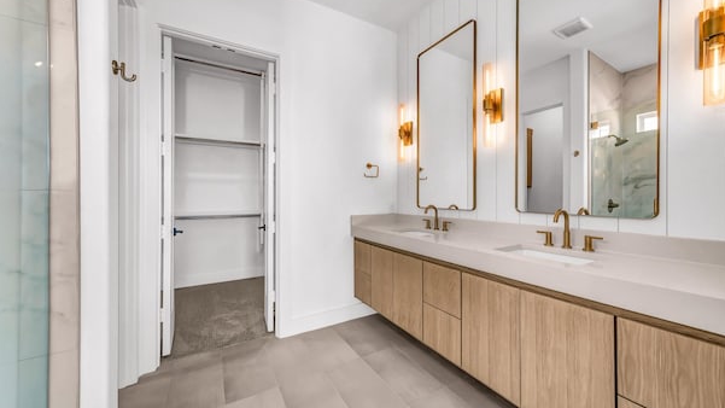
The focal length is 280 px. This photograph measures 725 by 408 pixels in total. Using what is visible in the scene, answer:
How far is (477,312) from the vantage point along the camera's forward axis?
4.86 ft

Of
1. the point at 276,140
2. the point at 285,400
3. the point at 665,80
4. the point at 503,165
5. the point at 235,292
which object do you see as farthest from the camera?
the point at 235,292

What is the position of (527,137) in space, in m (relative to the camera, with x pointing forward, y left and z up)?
(1.83, -1.06, 0.43)

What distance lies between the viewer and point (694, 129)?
47.4 inches

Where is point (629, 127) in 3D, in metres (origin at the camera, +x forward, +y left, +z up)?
(1.38, -1.30, 0.37)

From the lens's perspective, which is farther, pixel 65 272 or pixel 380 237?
pixel 380 237

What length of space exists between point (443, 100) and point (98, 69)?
2.20 metres

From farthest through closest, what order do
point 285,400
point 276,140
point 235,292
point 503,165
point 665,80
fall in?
point 235,292
point 276,140
point 503,165
point 285,400
point 665,80

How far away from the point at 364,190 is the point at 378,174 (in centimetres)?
22

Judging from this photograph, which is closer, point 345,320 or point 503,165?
point 503,165

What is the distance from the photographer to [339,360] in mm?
2056

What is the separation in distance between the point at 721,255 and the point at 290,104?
2.60 meters

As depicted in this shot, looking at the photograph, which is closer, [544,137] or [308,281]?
[544,137]

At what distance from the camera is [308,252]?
99.1 inches

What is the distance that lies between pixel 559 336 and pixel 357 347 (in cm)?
149

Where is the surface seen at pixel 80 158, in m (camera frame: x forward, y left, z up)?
(1.05, 1.04, 0.17)

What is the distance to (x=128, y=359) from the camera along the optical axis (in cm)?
179

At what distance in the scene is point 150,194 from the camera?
1921 millimetres

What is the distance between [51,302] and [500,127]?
2.44 metres

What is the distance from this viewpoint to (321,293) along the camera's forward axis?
259 cm

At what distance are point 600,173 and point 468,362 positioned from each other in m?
1.23

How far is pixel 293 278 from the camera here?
245 centimetres

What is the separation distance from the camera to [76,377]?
1029 mm
